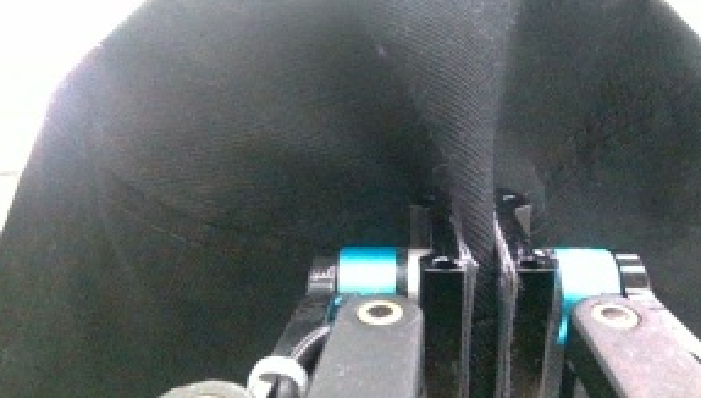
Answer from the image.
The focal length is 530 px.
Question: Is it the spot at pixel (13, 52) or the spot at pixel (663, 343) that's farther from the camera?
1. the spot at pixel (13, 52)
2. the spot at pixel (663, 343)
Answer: 1. the spot at pixel (13, 52)

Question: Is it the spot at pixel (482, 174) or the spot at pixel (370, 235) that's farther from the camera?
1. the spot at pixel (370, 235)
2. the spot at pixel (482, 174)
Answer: 1. the spot at pixel (370, 235)

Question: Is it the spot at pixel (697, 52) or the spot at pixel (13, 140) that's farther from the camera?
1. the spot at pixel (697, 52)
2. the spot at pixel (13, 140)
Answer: 2. the spot at pixel (13, 140)

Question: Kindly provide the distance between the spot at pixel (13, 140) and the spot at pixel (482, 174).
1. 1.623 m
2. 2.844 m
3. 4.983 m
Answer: 1. 1.623 m

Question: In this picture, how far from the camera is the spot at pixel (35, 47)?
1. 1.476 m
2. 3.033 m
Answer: 1. 1.476 m

